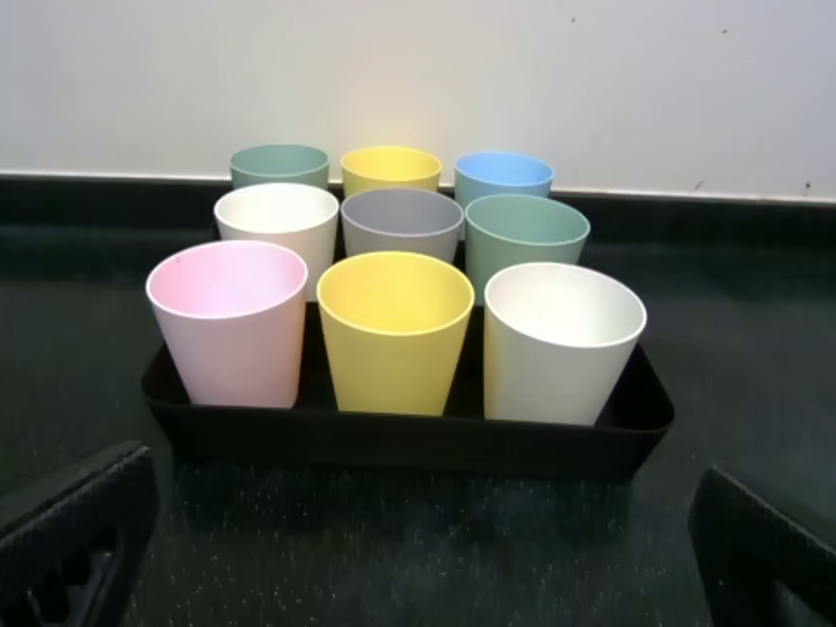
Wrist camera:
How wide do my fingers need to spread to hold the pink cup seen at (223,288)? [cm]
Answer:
6.6 centimeters.
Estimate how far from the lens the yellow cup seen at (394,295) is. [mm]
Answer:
304 millimeters.
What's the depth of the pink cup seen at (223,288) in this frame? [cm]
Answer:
30.4 centimeters.
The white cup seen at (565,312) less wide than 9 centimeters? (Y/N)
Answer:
Y.
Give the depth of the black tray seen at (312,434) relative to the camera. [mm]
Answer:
275 millimeters.
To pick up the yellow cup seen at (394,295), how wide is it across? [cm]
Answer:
6.5 centimeters.
